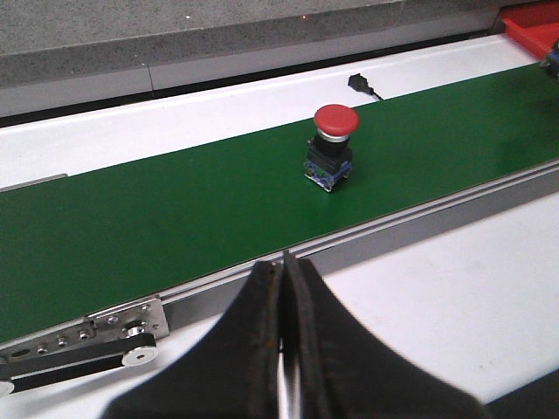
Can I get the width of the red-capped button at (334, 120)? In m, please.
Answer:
Just about 0.035 meters.
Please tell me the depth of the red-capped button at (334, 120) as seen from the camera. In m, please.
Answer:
Close to 0.347 meters.
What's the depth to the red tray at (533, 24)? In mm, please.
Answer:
766 millimeters, roughly.
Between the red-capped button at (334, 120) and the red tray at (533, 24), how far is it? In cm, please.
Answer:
The distance is about 62.9 centimeters.
